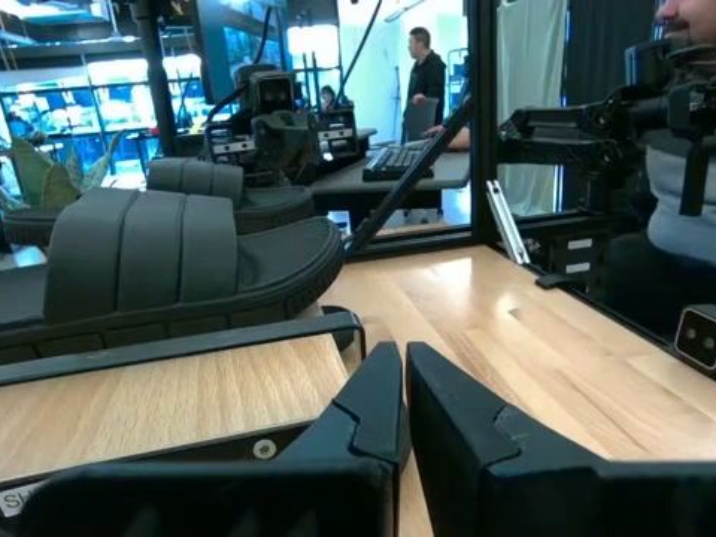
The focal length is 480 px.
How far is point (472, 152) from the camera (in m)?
0.759
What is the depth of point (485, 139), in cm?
74.2
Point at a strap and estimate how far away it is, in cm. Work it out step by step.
Position in the image: (188, 176)
Edges: (150, 170), (242, 188)
Span in the image = sqrt((242 - 150)^2 + (188 - 170)^2) = 94 px
Physical span: about 7.8 cm
Distance = focal length * physical span / span in the image = 480 * 7.8 / 94 = 39.8 cm
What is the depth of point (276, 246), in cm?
26.5
